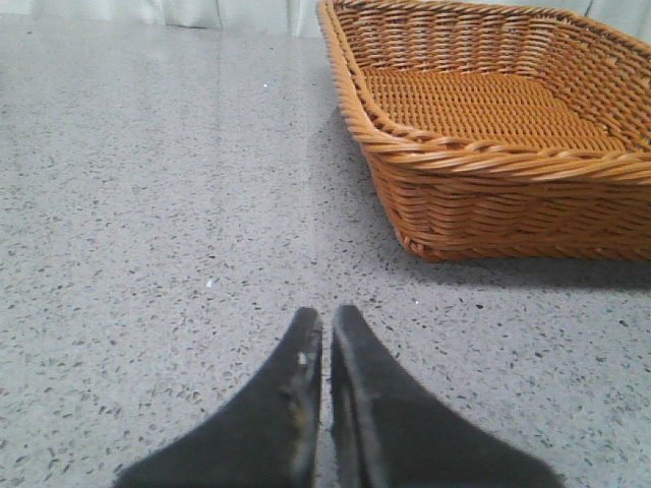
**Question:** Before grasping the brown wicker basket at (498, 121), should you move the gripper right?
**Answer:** yes

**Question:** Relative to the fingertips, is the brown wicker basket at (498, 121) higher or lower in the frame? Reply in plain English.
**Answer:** In the frame, the brown wicker basket at (498, 121) appears higher than the fingertips.

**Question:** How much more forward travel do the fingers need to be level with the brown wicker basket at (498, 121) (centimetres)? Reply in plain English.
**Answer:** In the pointing direction, the distance still to close between the jaws and the brown wicker basket at (498, 121) is 27.3 cm.

